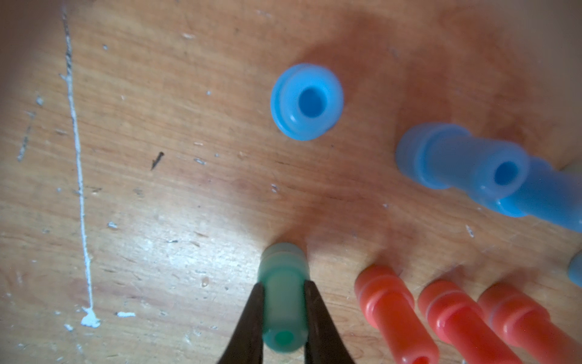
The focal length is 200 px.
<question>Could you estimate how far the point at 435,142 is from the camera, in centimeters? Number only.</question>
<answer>8.0</answer>
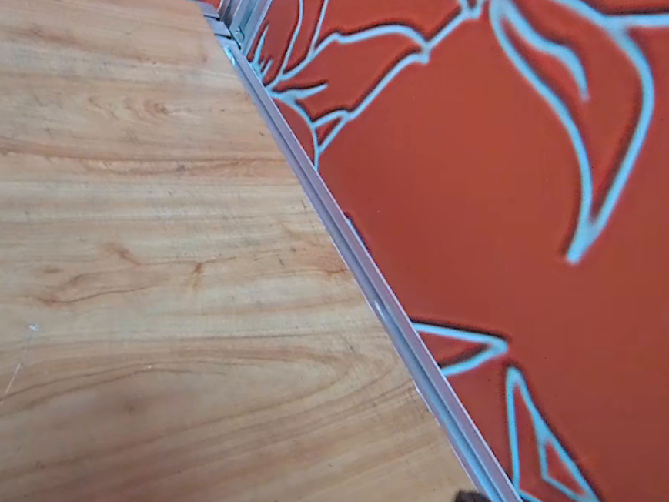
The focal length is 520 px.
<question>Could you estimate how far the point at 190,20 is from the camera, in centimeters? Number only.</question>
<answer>42.3</answer>
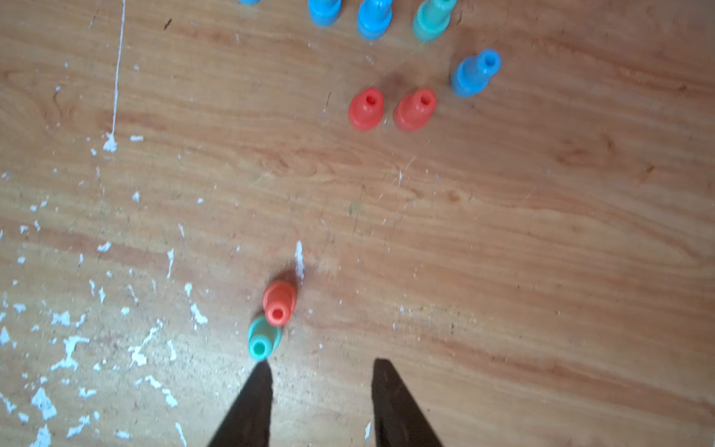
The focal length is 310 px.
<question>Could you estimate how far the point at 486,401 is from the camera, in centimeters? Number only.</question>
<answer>28.1</answer>
